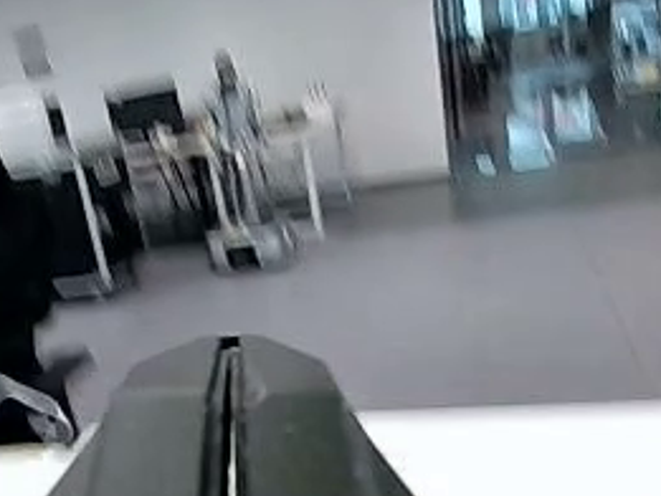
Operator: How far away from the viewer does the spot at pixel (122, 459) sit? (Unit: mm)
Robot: 68 millimetres
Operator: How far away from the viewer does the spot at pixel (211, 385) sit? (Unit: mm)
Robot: 80 millimetres
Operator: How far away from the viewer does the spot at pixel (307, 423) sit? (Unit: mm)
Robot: 73 millimetres
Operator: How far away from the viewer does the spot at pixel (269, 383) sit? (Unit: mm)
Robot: 80 millimetres
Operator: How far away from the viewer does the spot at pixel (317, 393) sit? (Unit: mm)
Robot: 78 millimetres
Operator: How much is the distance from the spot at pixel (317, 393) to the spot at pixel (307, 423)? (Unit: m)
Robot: 0.006 metres
